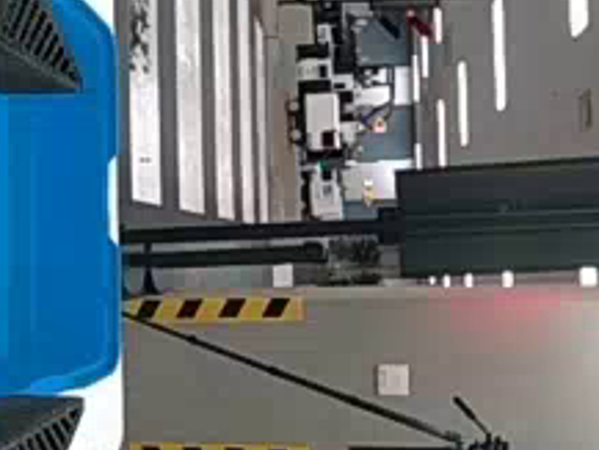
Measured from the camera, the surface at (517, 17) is five hundred seventy-one centimetres away.
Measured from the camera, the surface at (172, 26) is three hundred fifty-four centimetres away.
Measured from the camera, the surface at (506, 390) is two hundred forty-three centimetres away.
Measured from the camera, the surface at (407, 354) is two hundred forty-nine centimetres away.
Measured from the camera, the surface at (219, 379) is two hundred fifty-four centimetres away.
